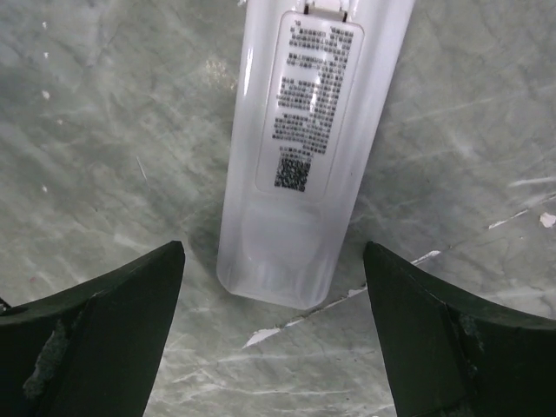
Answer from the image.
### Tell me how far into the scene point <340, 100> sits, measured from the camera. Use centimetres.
10.4 centimeters

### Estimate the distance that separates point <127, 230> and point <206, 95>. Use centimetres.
7.7 centimeters

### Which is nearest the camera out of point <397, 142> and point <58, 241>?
Point <397, 142>

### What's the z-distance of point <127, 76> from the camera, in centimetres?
13.1 centimeters

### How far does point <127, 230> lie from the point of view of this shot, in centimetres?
16.2 centimeters

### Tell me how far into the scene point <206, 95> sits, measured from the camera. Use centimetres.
13.1 centimeters

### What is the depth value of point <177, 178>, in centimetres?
14.7 centimeters

